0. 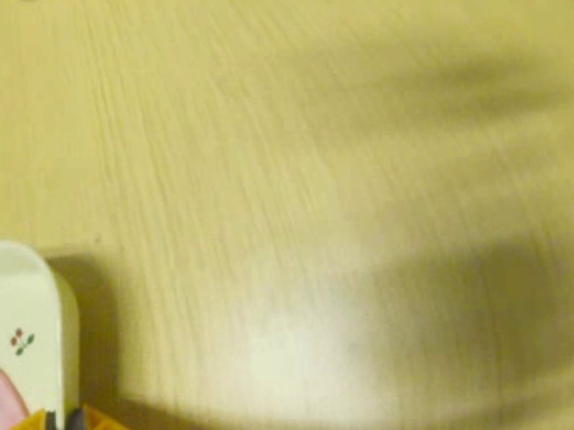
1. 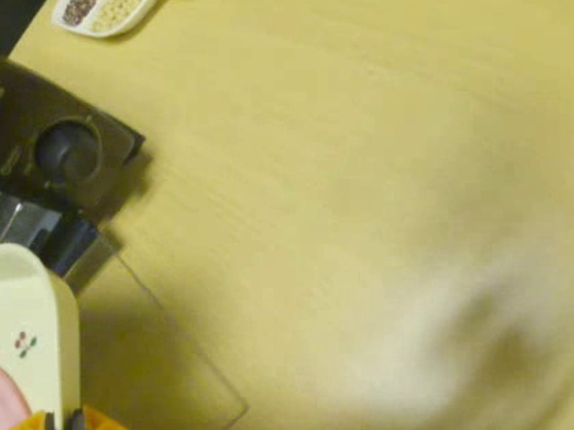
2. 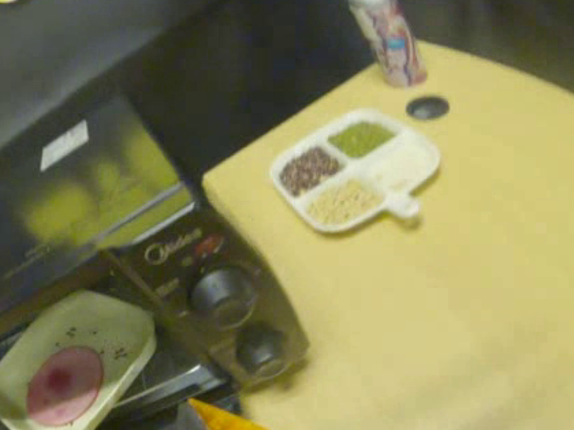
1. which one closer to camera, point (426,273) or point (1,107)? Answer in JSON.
{"value": "point (426,273)"}
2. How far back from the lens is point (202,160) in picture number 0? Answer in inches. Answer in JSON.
{"value_in": 6.6}
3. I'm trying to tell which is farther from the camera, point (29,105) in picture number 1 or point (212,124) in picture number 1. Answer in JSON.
{"value": "point (212,124) in picture number 1"}
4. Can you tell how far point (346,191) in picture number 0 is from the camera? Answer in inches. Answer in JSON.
{"value_in": 6.1}
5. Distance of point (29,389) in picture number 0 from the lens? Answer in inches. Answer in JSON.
{"value_in": 5.3}
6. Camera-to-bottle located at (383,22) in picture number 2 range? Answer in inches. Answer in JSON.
{"value_in": 19.0}
